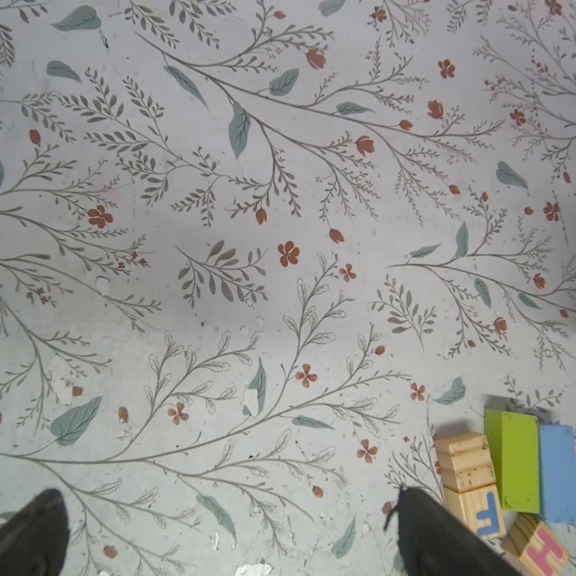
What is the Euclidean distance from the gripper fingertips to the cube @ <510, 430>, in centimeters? Approx. 24.4 centimetres
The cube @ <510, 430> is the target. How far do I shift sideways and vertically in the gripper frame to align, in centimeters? 19.2 centimetres to the right, 9.3 centimetres down
